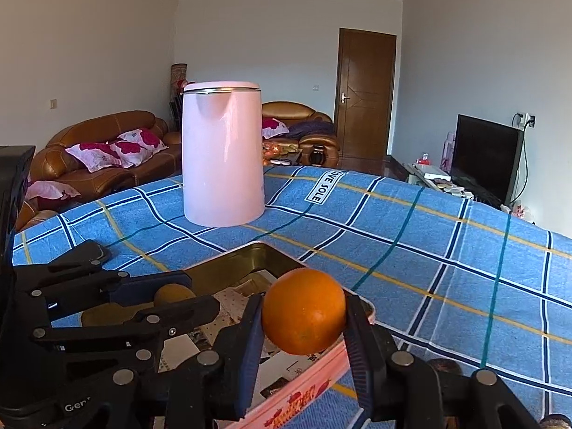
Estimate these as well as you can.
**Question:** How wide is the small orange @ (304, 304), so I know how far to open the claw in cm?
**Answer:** 3.2

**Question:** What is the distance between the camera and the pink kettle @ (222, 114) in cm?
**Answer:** 36.0

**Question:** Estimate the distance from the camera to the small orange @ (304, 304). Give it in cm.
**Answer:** 10.5

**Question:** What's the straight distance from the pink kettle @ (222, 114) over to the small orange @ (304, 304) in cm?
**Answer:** 33.3

